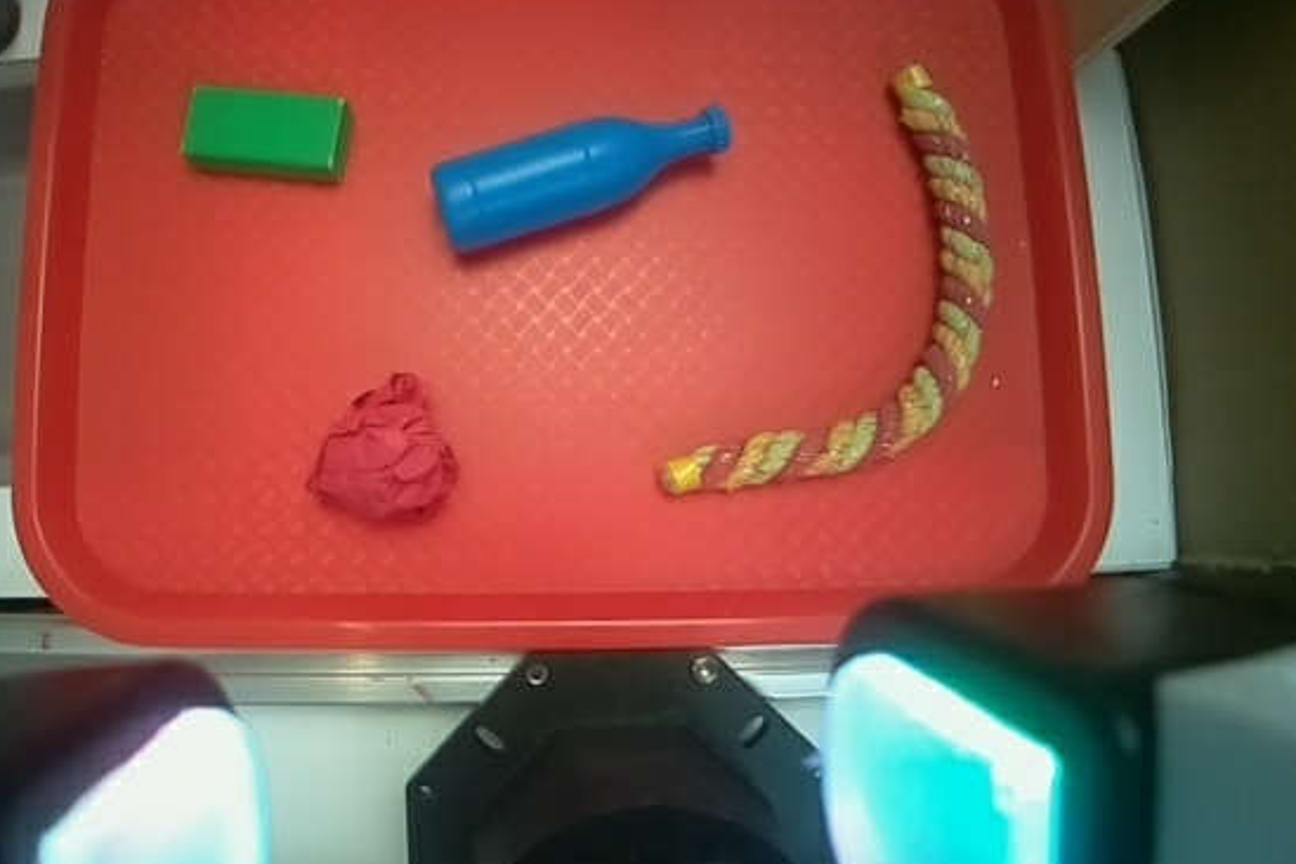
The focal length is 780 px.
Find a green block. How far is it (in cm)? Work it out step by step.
Position in the image: (263, 133)
Endpoints: (187, 123), (346, 142)
Span in the image = sqrt((346 - 187)^2 + (142 - 123)^2) = 160 px
Actual span ≈ 6.1 cm
Distance from the camera = focal length * actual span / span in the image = 780 * 6.1 / 160 = 29.7 cm
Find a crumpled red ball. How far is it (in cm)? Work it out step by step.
Position in the image: (388, 454)
Endpoints: (311, 490), (438, 432)
Span in the image = sqrt((438 - 311)^2 + (490 - 432)^2) = 140 px
Actual span ≈ 4.7 cm
Distance from the camera = focal length * actual span / span in the image = 780 * 4.7 / 140 = 26.2 cm
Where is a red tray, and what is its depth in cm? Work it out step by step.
Position in the image: (544, 567)
Endpoints: (27, 259), (1091, 259)
Span in the image = 1091 - 27 = 1064 px
Actual span ≈ 40.4 cm
Distance from the camera = focal length * actual span / span in the image = 780 * 40.4 / 1064 = 29.6 cm
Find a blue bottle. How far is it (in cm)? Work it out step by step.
Position in the image: (563, 178)
Endpoints: (439, 213), (731, 127)
Span in the image = sqrt((731 - 439)^2 + (213 - 127)^2) = 304 px
Actual span ≈ 10.8 cm
Distance from the camera = focal length * actual span / span in the image = 780 * 10.8 / 304 = 27.7 cm
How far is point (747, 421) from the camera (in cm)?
28.9
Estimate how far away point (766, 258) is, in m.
0.294
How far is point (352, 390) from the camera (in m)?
0.288
